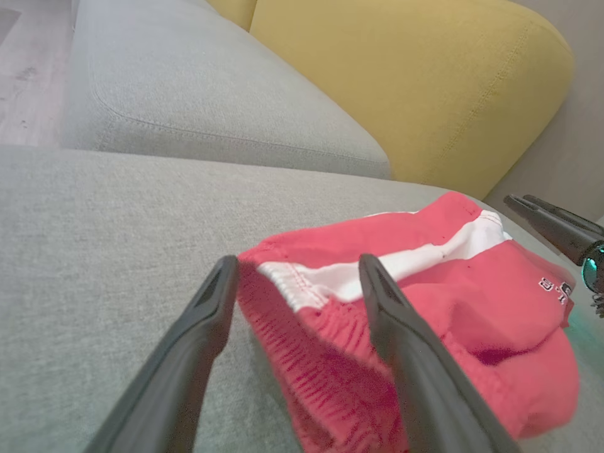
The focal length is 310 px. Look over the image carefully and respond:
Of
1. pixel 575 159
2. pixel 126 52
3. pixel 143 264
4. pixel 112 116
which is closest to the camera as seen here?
pixel 143 264

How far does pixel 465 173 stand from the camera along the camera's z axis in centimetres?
68.7

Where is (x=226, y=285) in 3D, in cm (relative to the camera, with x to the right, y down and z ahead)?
(-2.2, 1.7, 8.9)

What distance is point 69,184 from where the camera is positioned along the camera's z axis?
0.176 metres

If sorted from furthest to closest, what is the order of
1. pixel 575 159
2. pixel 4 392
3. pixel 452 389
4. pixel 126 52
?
pixel 575 159, pixel 126 52, pixel 4 392, pixel 452 389

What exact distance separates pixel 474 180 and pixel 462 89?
0.746 ft

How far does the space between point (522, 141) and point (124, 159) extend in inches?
31.77

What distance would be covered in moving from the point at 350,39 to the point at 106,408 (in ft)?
3.082

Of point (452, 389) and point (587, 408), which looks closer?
point (452, 389)

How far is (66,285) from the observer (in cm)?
12.1

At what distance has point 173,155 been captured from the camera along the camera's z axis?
1.277 ft

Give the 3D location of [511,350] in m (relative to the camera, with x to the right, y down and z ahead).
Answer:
(0.105, 0.062, 0.150)

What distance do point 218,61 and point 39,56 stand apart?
3.566 feet

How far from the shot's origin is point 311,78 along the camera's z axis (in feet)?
3.116

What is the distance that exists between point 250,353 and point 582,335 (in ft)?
1.038

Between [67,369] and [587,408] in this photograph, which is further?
[587,408]

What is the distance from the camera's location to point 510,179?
79.2 centimetres

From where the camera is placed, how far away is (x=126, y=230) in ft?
0.520

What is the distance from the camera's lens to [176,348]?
0.221 ft

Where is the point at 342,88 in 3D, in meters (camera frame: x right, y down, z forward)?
(0.108, -0.369, 0.838)

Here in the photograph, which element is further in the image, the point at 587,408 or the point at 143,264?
the point at 587,408

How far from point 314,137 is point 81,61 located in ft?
1.270

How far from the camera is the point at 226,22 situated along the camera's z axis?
1098mm
